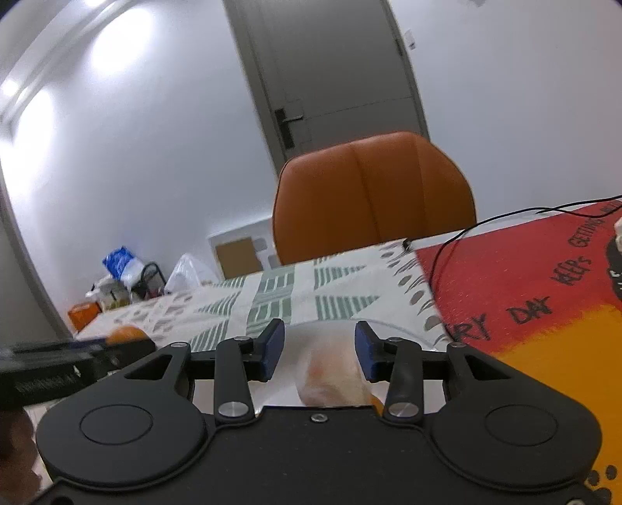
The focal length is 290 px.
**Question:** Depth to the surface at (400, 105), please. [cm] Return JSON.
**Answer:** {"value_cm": 139.4}

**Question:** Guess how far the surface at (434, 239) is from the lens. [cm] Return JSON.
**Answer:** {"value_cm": 41.8}

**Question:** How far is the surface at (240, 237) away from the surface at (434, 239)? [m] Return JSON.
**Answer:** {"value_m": 1.416}

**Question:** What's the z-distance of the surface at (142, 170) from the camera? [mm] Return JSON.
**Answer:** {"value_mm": 1541}

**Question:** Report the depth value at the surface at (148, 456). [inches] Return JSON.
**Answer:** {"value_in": 1.4}

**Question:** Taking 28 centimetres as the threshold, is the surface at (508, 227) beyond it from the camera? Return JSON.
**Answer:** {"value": true}

